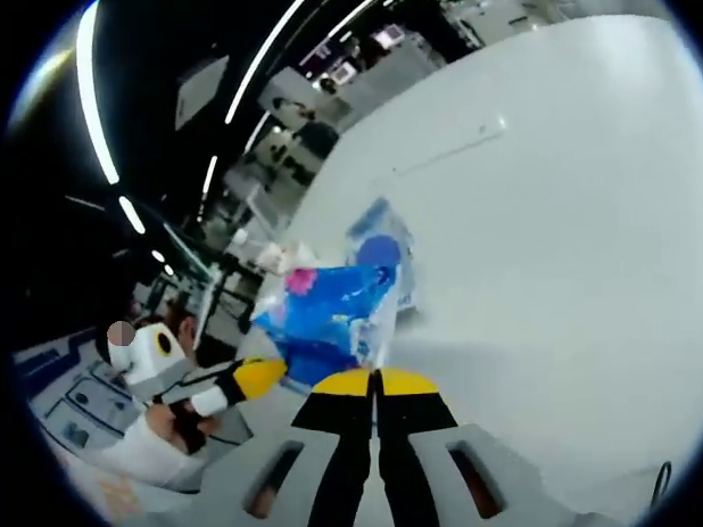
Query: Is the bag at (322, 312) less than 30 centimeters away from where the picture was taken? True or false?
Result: True.
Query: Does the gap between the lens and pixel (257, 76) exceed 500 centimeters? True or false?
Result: False.
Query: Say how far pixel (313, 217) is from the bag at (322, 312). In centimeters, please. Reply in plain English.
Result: The vector from pixel (313, 217) to the bag at (322, 312) has a length of 55.0 centimeters.
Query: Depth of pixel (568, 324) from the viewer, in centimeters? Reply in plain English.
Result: The camera sees pixel (568, 324) at a depth of 12.2 centimeters.
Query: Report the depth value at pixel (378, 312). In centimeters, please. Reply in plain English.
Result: By my estimate, pixel (378, 312) is 13.7 centimeters from the camera.
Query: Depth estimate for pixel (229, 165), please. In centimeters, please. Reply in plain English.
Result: From the lens, pixel (229, 165) is about 414.7 centimeters away.
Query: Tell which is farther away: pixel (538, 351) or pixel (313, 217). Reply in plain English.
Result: Of pixel (538, 351) and pixel (313, 217), the one sitting further away is pixel (313, 217).
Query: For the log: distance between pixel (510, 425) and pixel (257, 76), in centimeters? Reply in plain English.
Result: Going straight from pixel (510, 425) to pixel (257, 76) covers 497.8 centimeters.
